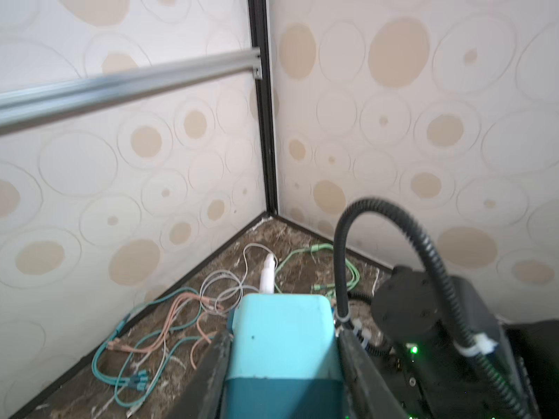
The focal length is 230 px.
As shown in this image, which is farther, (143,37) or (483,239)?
(483,239)

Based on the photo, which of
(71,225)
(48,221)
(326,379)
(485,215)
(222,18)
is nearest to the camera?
(326,379)

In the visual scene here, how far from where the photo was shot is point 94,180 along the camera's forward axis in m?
0.42

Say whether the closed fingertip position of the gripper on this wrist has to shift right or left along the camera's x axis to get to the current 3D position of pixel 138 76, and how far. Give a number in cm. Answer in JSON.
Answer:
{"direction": "left", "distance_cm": 23.2}

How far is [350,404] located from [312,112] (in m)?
0.59

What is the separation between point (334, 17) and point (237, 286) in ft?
1.90

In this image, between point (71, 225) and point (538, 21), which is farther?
point (71, 225)

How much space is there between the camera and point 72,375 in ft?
1.51

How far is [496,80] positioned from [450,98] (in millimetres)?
60

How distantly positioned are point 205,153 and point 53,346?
461 mm

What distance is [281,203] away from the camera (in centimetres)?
83.3

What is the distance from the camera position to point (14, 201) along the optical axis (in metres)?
0.35

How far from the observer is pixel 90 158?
401mm

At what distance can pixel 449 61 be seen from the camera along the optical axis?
38.2 cm

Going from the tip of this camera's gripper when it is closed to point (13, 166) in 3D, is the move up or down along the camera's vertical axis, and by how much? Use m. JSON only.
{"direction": "up", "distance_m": 0.108}

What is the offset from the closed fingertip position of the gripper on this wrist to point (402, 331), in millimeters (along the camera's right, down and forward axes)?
(83, 27, 64)

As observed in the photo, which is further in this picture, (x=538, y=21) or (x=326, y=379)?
(x=538, y=21)

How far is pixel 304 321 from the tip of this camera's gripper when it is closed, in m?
0.01

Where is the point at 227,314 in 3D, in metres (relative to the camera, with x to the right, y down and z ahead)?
(-0.113, 0.216, 0.519)

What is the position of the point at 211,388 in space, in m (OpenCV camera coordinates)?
(-0.019, 0.047, 0.066)

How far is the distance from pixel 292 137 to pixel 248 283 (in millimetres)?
387

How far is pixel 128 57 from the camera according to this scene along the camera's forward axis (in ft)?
1.29

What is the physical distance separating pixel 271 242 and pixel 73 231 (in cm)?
43.3

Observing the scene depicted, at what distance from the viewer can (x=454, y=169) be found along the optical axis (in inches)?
17.71

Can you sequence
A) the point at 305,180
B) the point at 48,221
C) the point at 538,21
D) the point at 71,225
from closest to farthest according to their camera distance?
the point at 538,21 → the point at 48,221 → the point at 71,225 → the point at 305,180

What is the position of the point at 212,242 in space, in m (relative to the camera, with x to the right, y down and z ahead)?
(-0.195, 0.091, 0.685)

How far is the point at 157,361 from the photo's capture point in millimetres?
455
